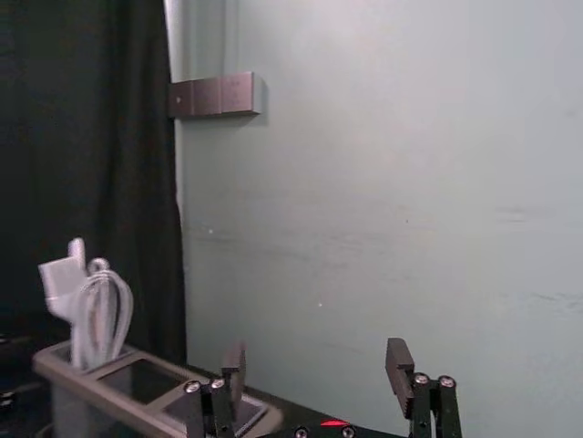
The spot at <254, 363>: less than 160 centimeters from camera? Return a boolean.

True

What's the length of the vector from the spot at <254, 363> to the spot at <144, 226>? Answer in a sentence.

A straight line from the spot at <254, 363> to the spot at <144, 226> would be 45.7 centimeters long.

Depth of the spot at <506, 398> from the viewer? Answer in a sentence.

In camera coordinates, the spot at <506, 398> has a depth of 66.5 centimeters.

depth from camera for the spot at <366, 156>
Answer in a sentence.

The estimated depth of the spot at <366, 156> from the camera is 73.6 centimeters.

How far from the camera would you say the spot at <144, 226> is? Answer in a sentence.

From where the picture was taken, the spot at <144, 226> is about 93.4 centimeters away.

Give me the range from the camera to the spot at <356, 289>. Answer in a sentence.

The distance from the camera to the spot at <356, 289> is 77.7 centimeters.

